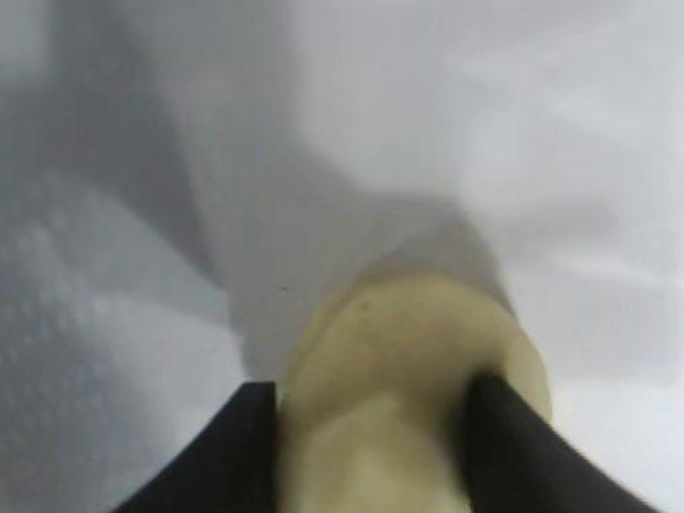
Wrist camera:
line length the surface at (253, 34) to the surface at (421, 100) ... 32 millimeters.
range to the surface at (39, 11) ... 125 millimeters.
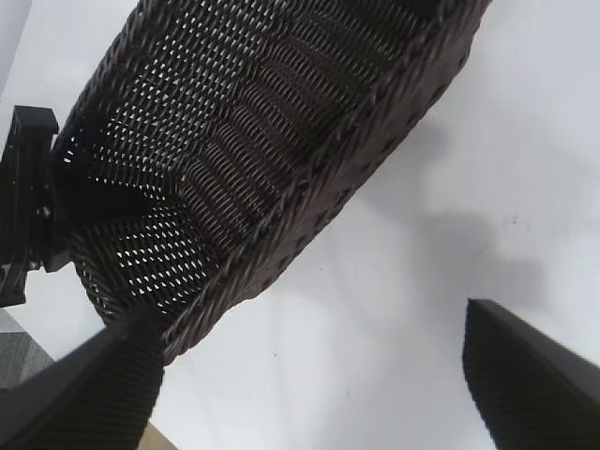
line length the surface at (452, 395) to the surface at (478, 289) ... 56 millimeters.
range to the surface at (439, 275) ... 265 millimeters.
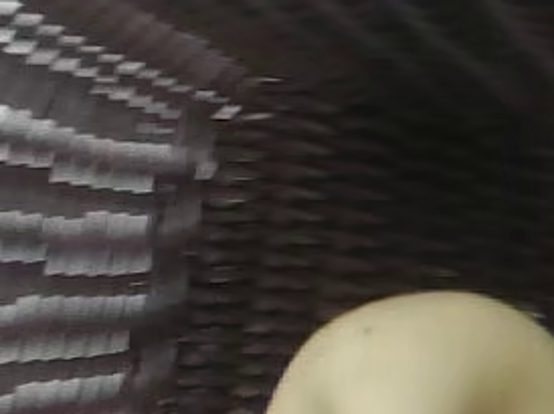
line length the surface at (344, 73) to the surface at (221, 186) ... 57 millimeters.
range to the surface at (27, 382) ... 238 millimeters.
